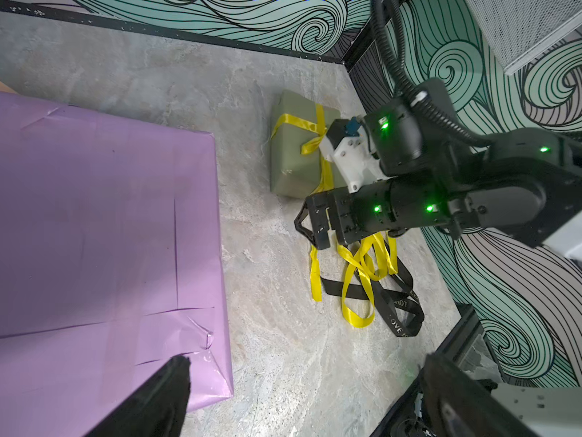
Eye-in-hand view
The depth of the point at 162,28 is 0.461 meters.
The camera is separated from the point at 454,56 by 0.542 meters.
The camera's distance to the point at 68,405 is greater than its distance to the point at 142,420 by 0.092 meters.
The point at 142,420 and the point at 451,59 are 0.747 meters apart.
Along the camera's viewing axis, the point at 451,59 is 0.548 meters out.
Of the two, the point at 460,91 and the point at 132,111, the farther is the point at 460,91.
